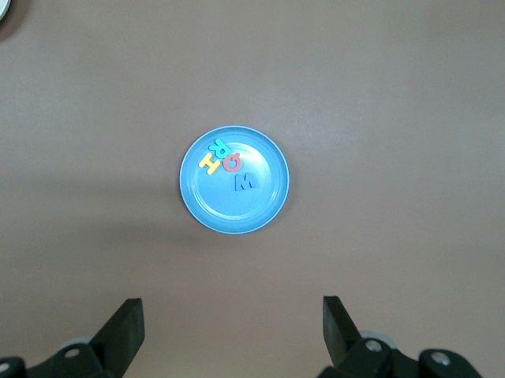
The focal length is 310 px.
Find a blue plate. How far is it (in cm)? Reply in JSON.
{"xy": [233, 179], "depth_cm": 56.9}
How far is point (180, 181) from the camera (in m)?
0.543
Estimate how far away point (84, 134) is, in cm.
55.2
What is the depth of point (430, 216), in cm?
60.3
